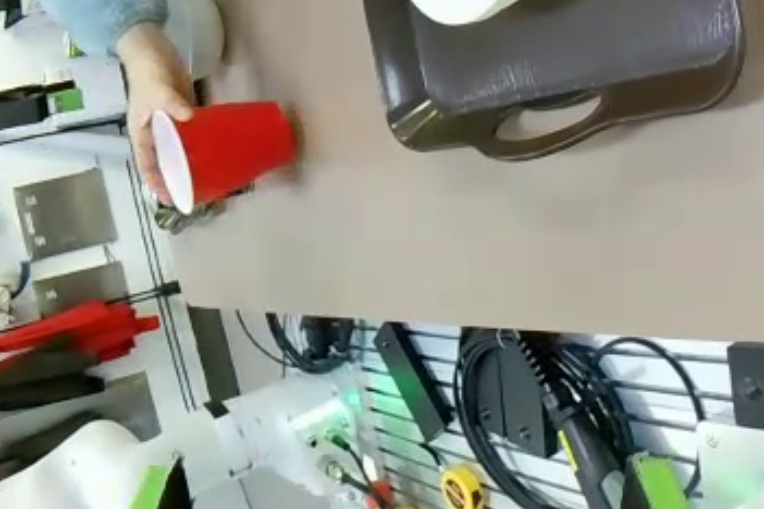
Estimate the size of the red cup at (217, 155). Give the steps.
Real span ≈ 12.6 cm
Edges: (159, 165), (295, 144)
Span in the image = √((295 − 159)² + (165 − 144)²) = 138 px
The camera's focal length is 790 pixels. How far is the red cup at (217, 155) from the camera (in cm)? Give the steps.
Depth = focal length × real span / span in the image = 790 × 12.6 / 138 = 72.1 cm
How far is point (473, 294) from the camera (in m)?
0.548
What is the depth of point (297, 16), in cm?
67.3
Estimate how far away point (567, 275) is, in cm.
46.2
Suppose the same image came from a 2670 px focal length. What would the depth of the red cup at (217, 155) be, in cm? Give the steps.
Depth = focal length × real span / span in the image = 2670 × 12.6 / 138 = 243.8 cm
